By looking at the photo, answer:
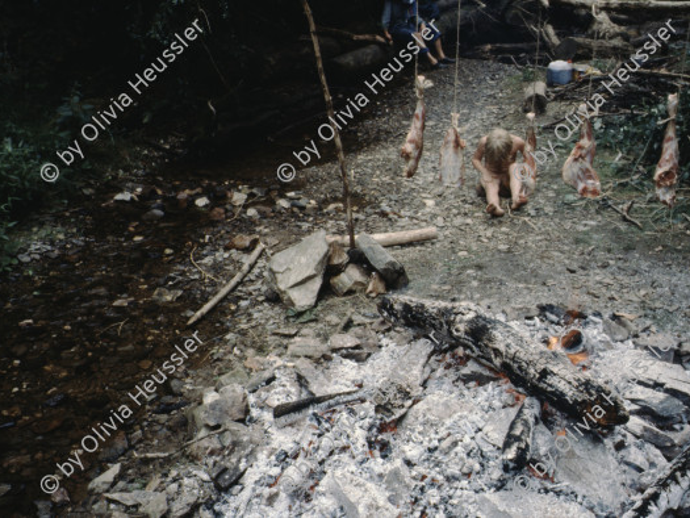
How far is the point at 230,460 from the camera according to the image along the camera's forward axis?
296 centimetres

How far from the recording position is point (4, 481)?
3146mm

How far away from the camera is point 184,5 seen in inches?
260

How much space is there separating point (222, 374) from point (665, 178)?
13.1 feet

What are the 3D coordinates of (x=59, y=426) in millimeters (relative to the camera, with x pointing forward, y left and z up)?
(3519, 2050, -1206)

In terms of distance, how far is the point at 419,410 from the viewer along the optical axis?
10.0 ft

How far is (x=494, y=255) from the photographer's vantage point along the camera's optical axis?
15.7ft

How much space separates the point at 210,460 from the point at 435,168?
4.77 metres

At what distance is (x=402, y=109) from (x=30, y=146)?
18.7 feet

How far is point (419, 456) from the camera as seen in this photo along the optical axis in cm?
286

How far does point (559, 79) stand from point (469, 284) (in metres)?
5.54

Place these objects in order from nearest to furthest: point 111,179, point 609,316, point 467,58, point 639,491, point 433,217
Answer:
point 639,491 < point 609,316 < point 433,217 < point 111,179 < point 467,58

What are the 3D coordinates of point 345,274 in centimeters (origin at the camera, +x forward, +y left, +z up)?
(451, 0, -14)

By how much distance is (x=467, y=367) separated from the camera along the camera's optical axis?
329 centimetres

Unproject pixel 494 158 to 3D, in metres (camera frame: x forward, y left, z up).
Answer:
(5.38, -1.70, 1.14)

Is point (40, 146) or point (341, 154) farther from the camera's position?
point (40, 146)

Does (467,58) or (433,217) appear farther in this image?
(467,58)

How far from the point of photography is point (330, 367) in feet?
11.9

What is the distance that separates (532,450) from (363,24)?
9.02 metres

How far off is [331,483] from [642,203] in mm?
4571

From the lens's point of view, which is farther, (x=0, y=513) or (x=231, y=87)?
(x=231, y=87)

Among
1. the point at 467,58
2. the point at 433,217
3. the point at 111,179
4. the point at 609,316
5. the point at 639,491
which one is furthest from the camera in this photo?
the point at 467,58

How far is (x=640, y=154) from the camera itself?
5.72 meters
